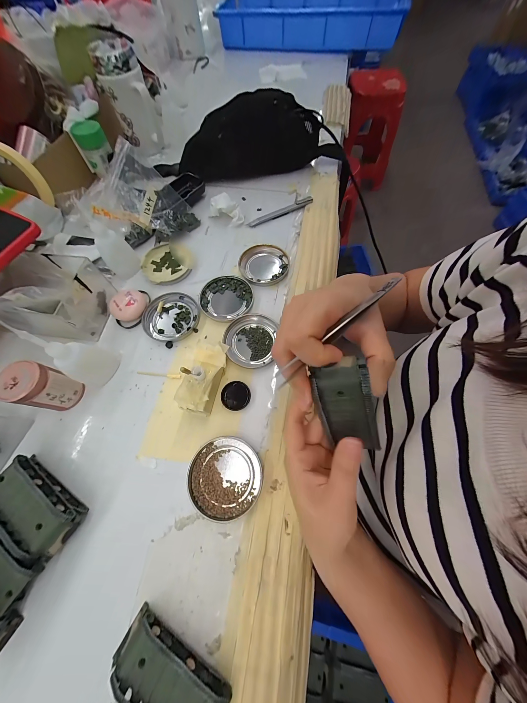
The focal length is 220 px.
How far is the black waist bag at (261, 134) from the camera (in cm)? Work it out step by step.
Endpoints: (165, 177), (335, 142)
True size ≈ 33.0 cm
Size in pixels = √((335 − 165)² + (177 − 142)²) = 174 px
Depth = focal length × true size / size in pixels = 220 × 33.0 / 174 = 41.7 cm
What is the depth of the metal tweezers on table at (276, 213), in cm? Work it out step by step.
Endpoints: (248, 226), (313, 198)
True size ≈ 12.6 cm
Size in pixels = √((313 − 248)² + (226 − 198)²) = 71 px
Depth = focal length × true size / size in pixels = 220 × 12.6 / 71 = 39.0 cm
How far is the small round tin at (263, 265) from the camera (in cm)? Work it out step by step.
Endpoints: (238, 265), (289, 265)
True size ≈ 8.2 cm
Size in pixels = 289 − 238 = 51 px
Depth = focal length × true size / size in pixels = 220 × 8.2 / 51 = 35.4 cm
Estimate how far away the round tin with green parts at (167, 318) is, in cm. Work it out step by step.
Endpoints: (142, 317), (199, 317)
True size ≈ 8.3 cm
Size in pixels = 199 − 142 = 57 px
Depth = focal length × true size / size in pixels = 220 × 8.3 / 57 = 32.0 cm
